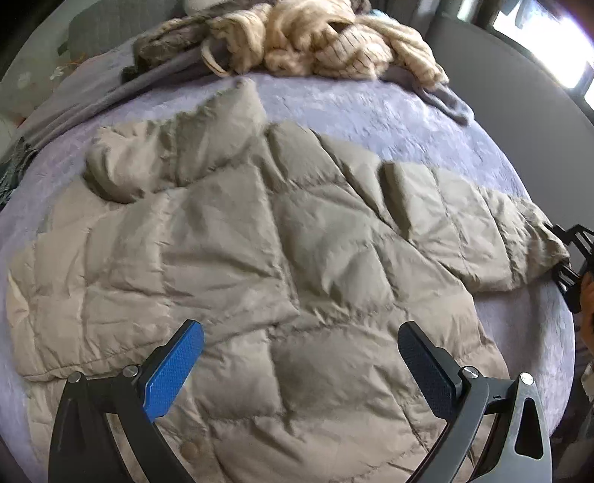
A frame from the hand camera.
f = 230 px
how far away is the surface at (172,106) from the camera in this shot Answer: approximately 29.6 centimeters
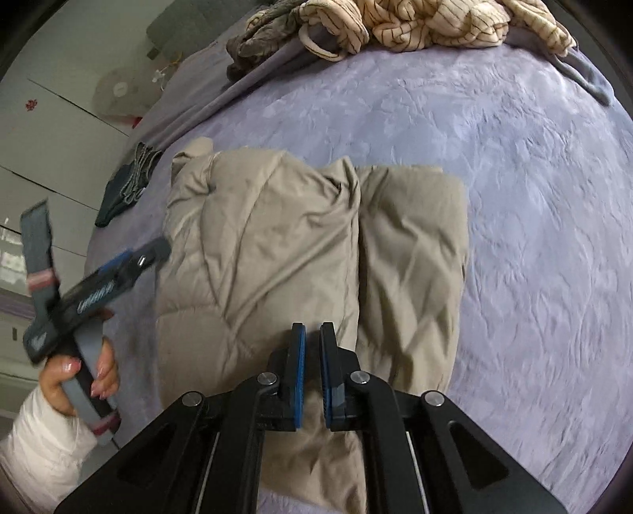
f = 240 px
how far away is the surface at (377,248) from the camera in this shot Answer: approximately 13.8 centimeters
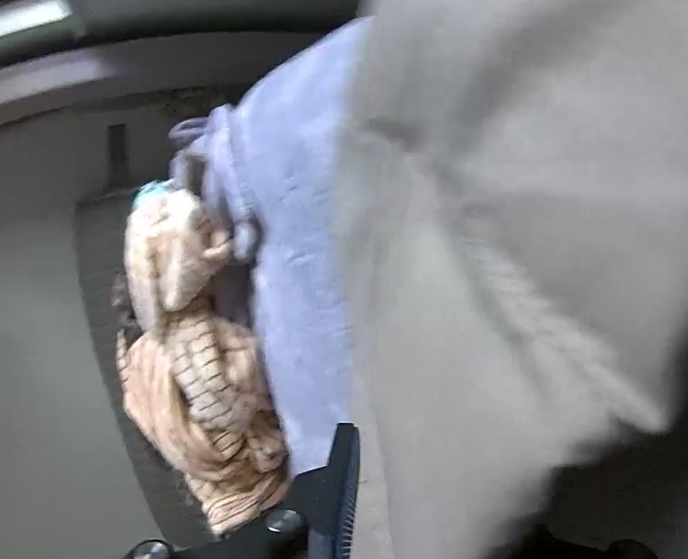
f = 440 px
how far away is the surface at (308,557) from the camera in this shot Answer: approximately 6.8 centimeters
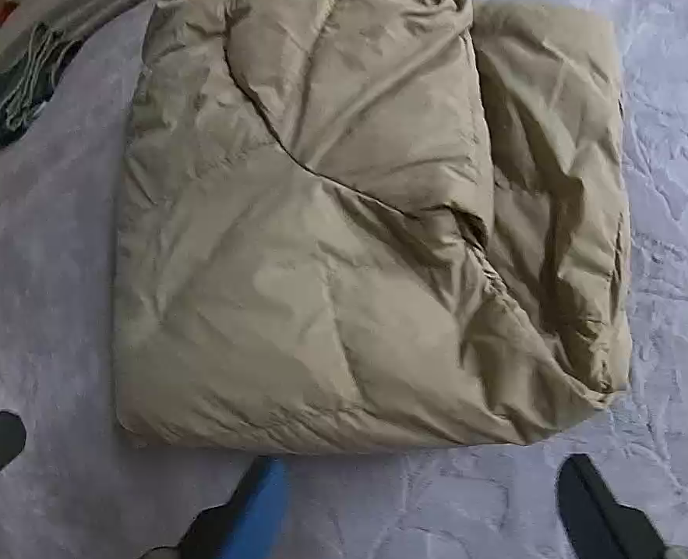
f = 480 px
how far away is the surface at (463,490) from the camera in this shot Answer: approximately 19.6 centimeters
